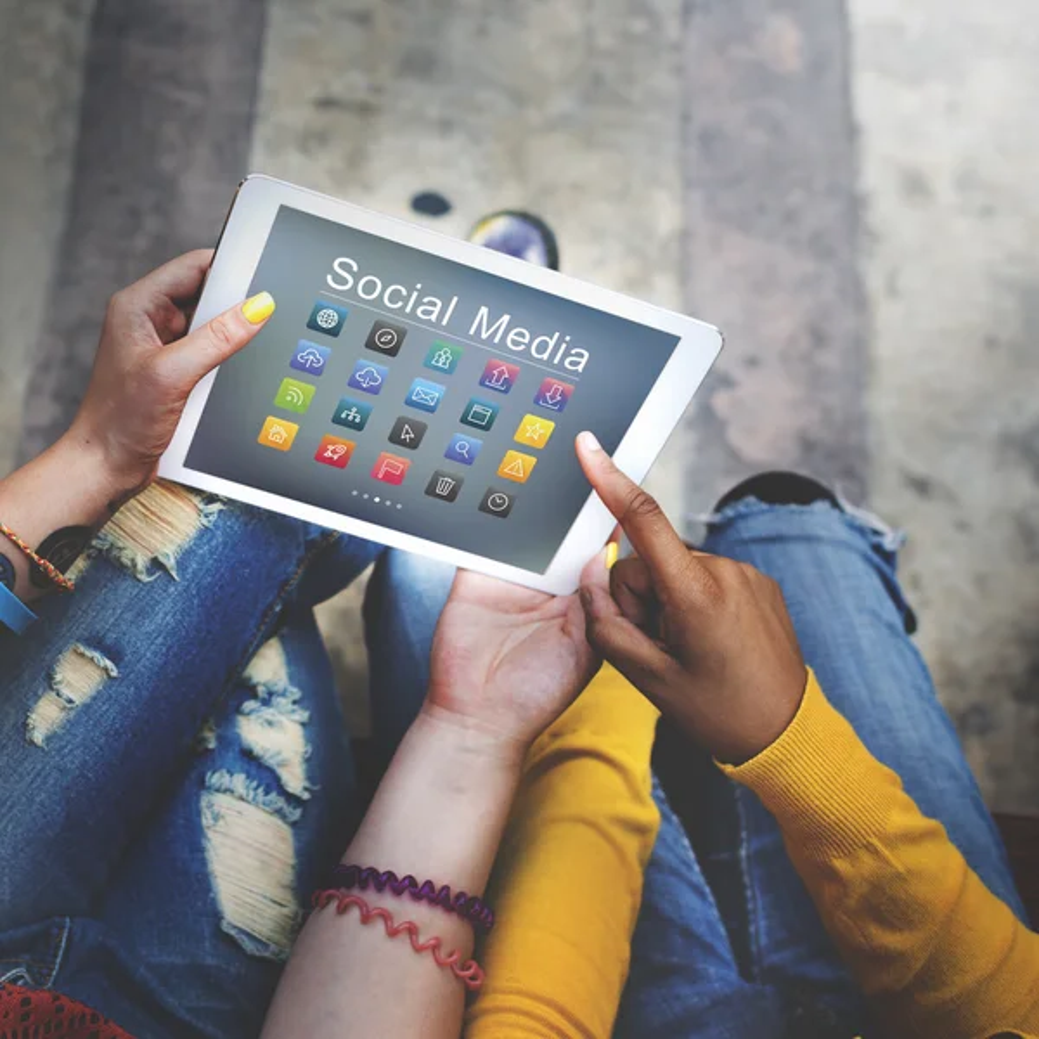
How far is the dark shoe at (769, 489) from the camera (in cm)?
98.6
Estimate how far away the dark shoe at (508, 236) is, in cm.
118.7
